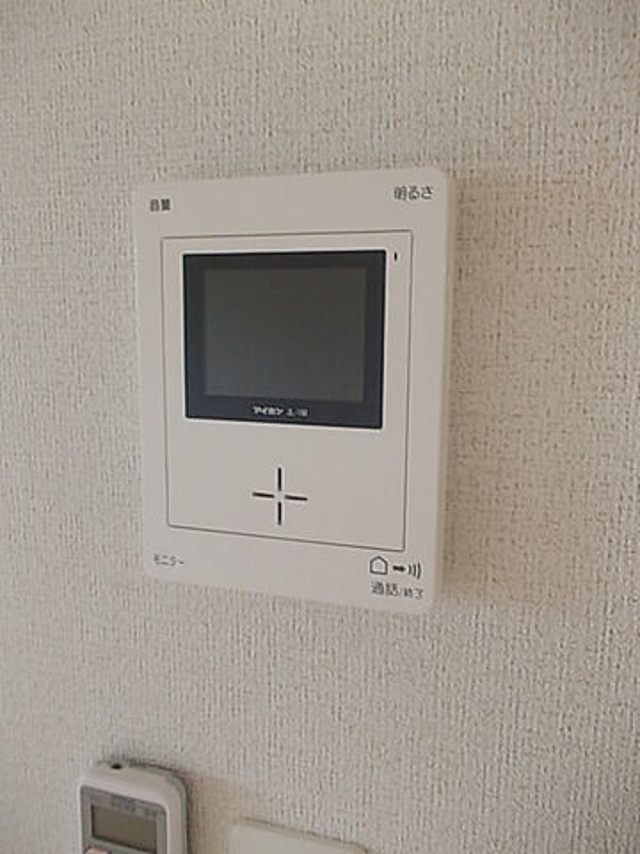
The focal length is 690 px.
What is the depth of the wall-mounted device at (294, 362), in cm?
29.6
